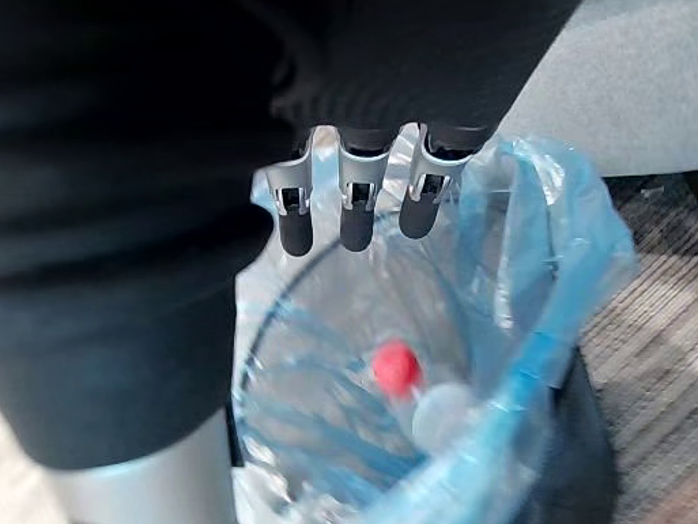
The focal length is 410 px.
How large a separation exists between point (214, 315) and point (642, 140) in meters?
0.31

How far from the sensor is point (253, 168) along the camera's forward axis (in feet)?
0.19

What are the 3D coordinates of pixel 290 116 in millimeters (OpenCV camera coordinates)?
(-9, -22, 61)

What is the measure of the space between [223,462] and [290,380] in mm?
243

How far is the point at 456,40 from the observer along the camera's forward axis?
0.05 metres

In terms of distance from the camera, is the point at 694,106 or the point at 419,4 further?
the point at 694,106

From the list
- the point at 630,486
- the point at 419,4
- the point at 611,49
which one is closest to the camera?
the point at 419,4

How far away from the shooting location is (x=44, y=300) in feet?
0.16

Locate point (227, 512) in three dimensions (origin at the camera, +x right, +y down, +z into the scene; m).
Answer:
(-0.029, 0.061, 0.098)

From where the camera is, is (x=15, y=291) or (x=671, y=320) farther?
(x=671, y=320)

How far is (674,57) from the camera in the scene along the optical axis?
0.22 metres

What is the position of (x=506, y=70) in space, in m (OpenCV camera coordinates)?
(0.024, -0.029, 0.063)

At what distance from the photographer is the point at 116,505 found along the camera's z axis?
73mm

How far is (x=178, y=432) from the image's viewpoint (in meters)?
0.07

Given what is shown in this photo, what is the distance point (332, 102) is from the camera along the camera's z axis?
0.07 m

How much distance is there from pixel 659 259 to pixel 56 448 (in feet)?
1.59

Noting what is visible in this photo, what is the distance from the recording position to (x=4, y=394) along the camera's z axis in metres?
0.06

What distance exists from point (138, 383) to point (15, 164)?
35 mm

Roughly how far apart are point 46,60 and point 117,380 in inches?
1.68

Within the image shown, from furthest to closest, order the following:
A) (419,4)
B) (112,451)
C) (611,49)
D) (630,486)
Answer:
(630,486) > (611,49) > (112,451) > (419,4)

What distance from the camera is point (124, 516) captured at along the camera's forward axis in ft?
0.25

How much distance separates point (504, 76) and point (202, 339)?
0.210ft

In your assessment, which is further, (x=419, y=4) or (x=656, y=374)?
(x=656, y=374)
